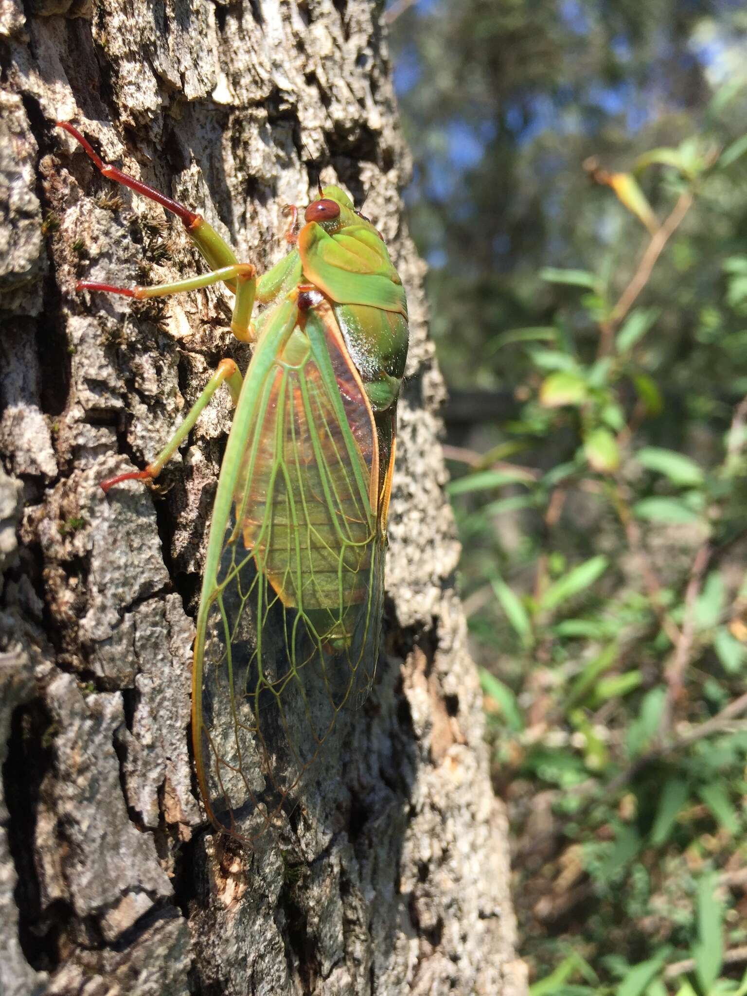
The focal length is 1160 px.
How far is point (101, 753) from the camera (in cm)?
8.5
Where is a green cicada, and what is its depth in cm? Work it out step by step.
Position in the image: (289, 501)
Edges: (254, 840), (319, 192)
Span in the image = sqrt((319 - 254)**2 + (840 - 192)**2) = 651 px
True span ~ 5.5 cm
Depth = focal length * true span / span in the image = 1160 * 5.5 / 651 = 9.8 cm
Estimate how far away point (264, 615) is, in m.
0.095
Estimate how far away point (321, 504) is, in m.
0.099
